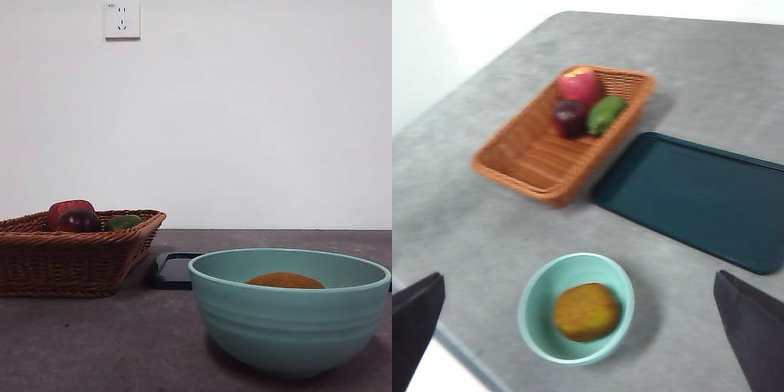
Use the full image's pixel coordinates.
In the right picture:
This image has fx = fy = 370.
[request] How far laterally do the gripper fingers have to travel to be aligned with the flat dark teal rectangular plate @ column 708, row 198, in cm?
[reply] 16.9 centimeters right
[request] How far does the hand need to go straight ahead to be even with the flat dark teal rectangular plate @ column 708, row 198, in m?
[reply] 0.347 meters
